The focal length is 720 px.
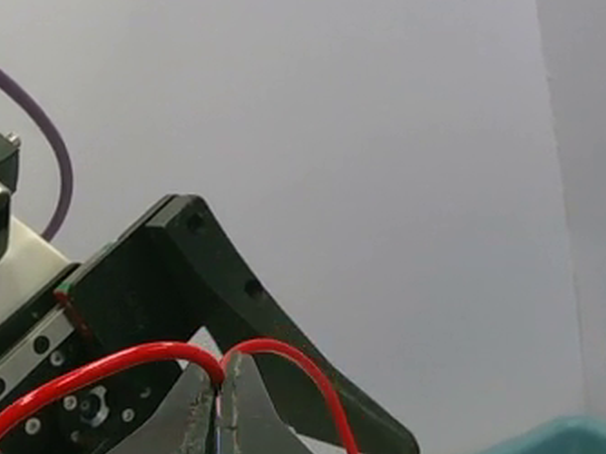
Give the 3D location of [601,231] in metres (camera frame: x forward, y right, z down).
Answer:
(0.764, 0.307, 0.006)

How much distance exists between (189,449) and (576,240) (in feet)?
2.547

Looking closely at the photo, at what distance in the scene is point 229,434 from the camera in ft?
0.317

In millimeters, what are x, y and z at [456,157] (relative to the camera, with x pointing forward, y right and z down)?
(757, 156, -71)

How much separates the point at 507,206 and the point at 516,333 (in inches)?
5.65

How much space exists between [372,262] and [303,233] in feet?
0.267

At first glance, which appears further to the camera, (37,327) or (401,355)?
(401,355)

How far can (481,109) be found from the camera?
2.493 feet

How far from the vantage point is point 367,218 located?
2.408 feet

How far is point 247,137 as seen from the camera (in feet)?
2.242

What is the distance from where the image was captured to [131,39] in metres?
0.639

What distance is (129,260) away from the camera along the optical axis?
0.248 m

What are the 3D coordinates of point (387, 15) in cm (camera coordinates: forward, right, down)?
(71.5, 8.0, -20.3)

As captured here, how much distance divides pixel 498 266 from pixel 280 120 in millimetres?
290

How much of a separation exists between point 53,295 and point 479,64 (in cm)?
60.9

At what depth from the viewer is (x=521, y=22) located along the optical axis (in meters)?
0.764

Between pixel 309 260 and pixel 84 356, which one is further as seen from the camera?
pixel 309 260

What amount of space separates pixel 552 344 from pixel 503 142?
23.9cm

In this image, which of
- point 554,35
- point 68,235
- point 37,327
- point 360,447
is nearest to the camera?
point 37,327

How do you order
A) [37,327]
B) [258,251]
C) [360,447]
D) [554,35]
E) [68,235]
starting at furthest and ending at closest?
1. [554,35]
2. [258,251]
3. [68,235]
4. [360,447]
5. [37,327]

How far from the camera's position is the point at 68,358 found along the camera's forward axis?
0.237m

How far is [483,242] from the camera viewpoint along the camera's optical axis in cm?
78.1

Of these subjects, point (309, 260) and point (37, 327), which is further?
point (309, 260)
